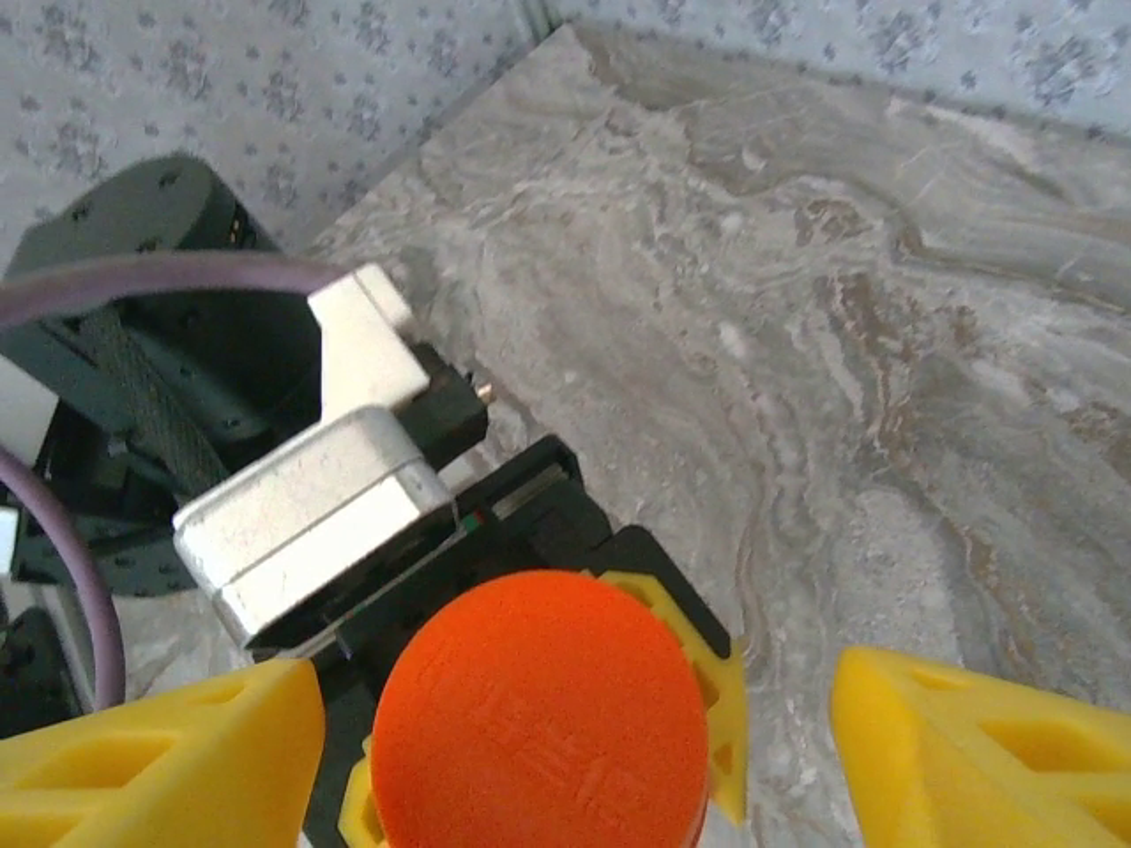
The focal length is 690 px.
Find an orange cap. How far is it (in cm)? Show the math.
Location: (539, 723)
Endpoints: (379, 709), (704, 709)
Size in pixels = 704 - 379 = 325 px
Actual size ≈ 4.6 cm
Distance = focal length * actual size / size in pixels = 690 * 4.6 / 325 = 9.8 cm
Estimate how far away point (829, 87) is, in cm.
56.6
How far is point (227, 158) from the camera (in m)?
0.663
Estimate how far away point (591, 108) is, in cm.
65.9
